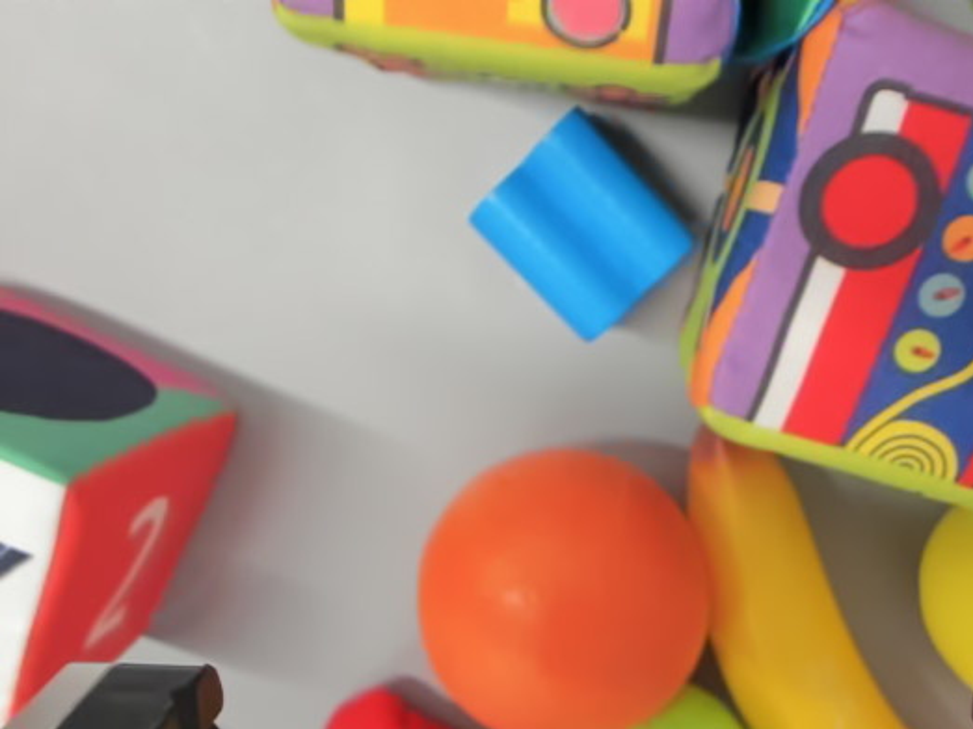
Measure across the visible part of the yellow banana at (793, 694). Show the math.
True span ≈ 3.4 cm
Opposite edges: (748, 720), (860, 657)
Span in pixels = √((860 - 748)² + (720 - 657)²) = 129 px
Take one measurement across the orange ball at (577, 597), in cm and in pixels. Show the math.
True span ≈ 6.8 cm
Opposite edges: (419, 597), (709, 597)
Span in pixels = 709 - 419 = 290 px
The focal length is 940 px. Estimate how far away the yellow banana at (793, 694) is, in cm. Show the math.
Distance from the camera = focal length × true span / span in pixels = 940 × 3.4 / 129 = 24.8 cm
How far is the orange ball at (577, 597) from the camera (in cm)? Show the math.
Distance from the camera = focal length × true span / span in pixels = 940 × 6.8 / 290 = 22.0 cm
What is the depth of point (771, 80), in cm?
19.3
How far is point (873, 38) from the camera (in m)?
0.160
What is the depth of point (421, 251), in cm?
24.8
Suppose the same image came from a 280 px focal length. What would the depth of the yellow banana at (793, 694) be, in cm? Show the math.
Distance from the camera = focal length × true span / span in pixels = 280 × 3.4 / 129 = 7.4 cm
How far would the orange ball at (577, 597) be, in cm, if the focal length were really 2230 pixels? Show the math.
Distance from the camera = focal length × true span / span in pixels = 2230 × 6.8 / 290 = 52.3 cm
